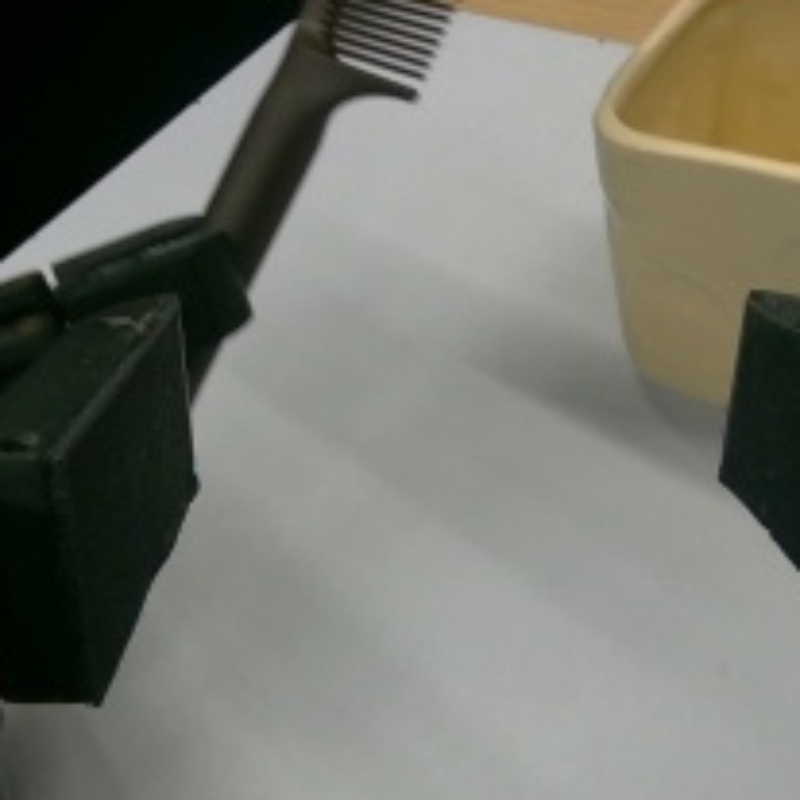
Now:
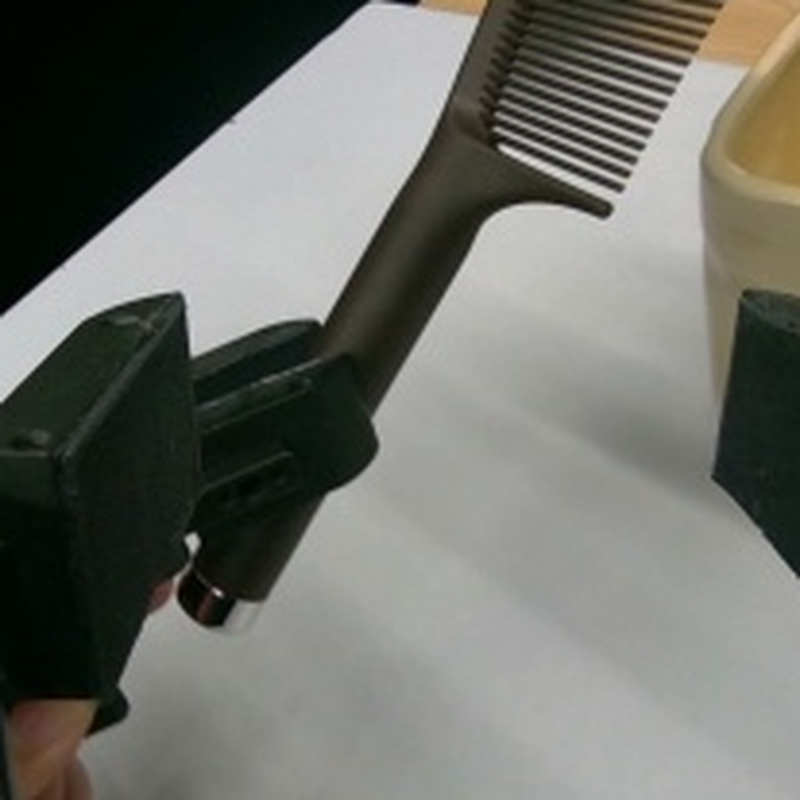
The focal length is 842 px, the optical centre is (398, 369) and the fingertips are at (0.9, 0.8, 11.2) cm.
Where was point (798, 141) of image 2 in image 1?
[694, 110]
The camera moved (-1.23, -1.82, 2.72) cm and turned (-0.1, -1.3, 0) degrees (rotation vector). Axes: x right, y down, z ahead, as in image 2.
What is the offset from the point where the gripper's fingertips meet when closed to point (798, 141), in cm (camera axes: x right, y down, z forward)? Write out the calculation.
Same point in image 1: (694, 110)
Lens distortion: small
With the camera's turn undone = (694, 110) rotated by (0.1, 1.3, 0) degrees = (716, 106)
Shift in x = 716 - 798 = -82 px
Pixels from centre = 716 - 398 = 318 px
Depth = (focal length * move right - pixels from centre * move ahead) / shift = (842 * (-1.23) - 318 * 2.72) / (-82) = (-1035.66 - 864.96) / (-82) = -1900.62 / (-82) = 23.2 cm
Right of the camera = (x - centre x) * depth / focal length = (798 - 398) * 23.2 / 842 = 11.0 cm
Down from the camera = (y - centre y) * depth / focal length = (141 - 369) * 23.2 / 842 = -6.3 cm
From the fingertips = (right, down, depth) - fingertips = (11.0, -6.3, 23.2) - (0.9, 0.8, 11.2) = (10.1, -7.1, 12.0) cm
Is that point where the fingertips would close? no
